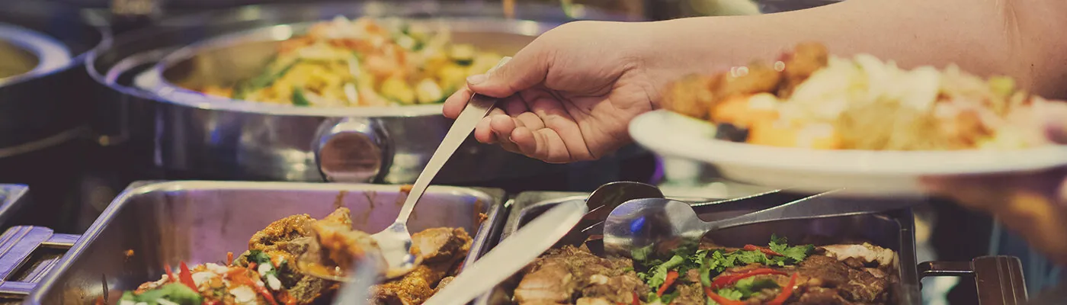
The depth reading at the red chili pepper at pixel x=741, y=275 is 1056 mm.
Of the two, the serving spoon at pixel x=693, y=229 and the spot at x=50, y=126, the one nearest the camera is the serving spoon at pixel x=693, y=229.
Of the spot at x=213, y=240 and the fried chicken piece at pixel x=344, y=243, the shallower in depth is the fried chicken piece at pixel x=344, y=243.
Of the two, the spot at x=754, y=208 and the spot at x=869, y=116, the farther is the spot at x=754, y=208.
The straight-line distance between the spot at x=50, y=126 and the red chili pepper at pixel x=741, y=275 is 794 mm.
